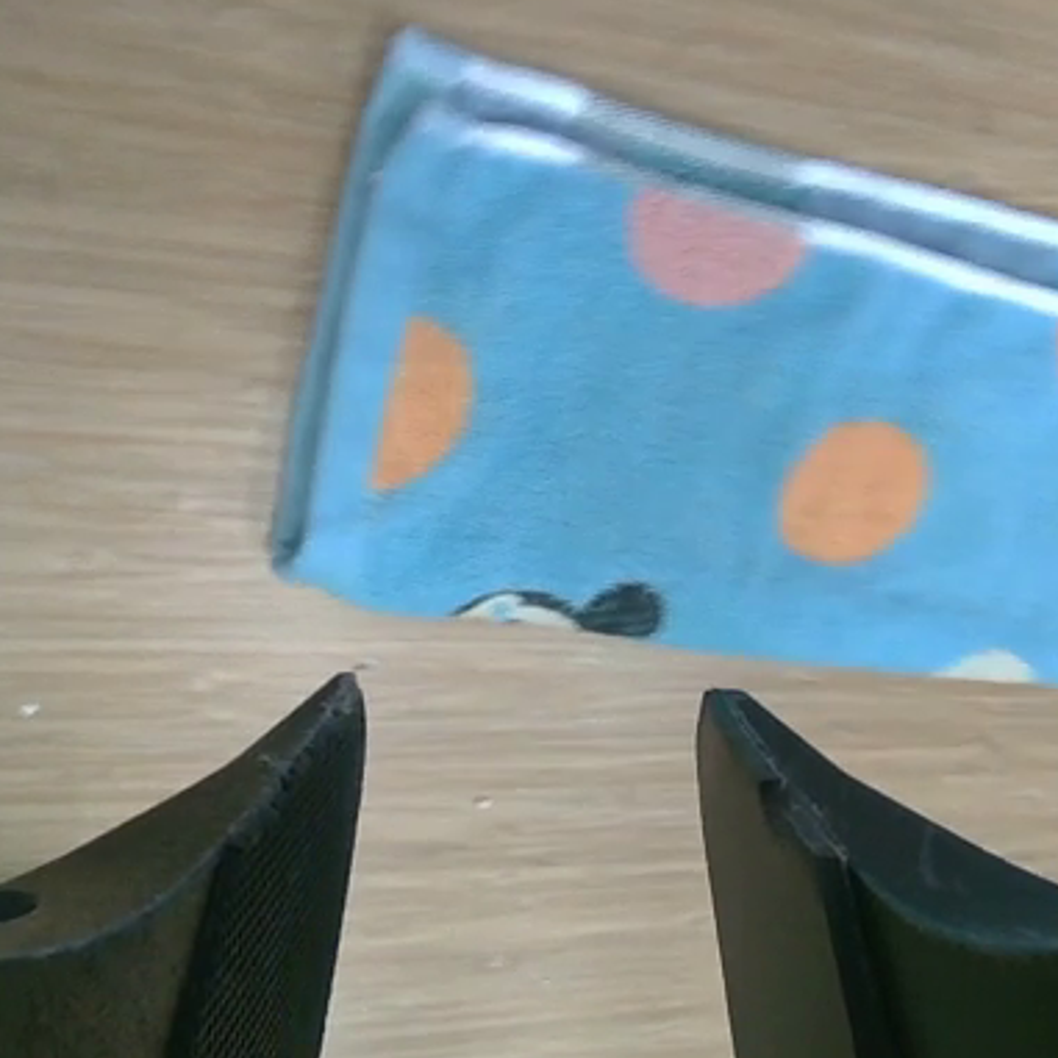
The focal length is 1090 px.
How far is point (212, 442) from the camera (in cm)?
25.6
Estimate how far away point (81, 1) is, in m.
0.215
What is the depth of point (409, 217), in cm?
23.8
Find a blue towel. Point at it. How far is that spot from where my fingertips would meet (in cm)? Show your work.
Where the fingertips would meet: pixel (538, 695), depth ≈ 14.9 cm
Blue towel: pixel (662, 381), depth ≈ 27.3 cm
Ahead = object depth - fingertip depth = 27.3 - 14.9 = 12.4 cm
Right of the fingertips ≈ 2.8 cm
Down from the fingertips ≈ -6.3 cm
Total distance = √(ahead² + right² + down²) = √(12.4² + 2.8² + (-6.3)²) = 14.2 cm
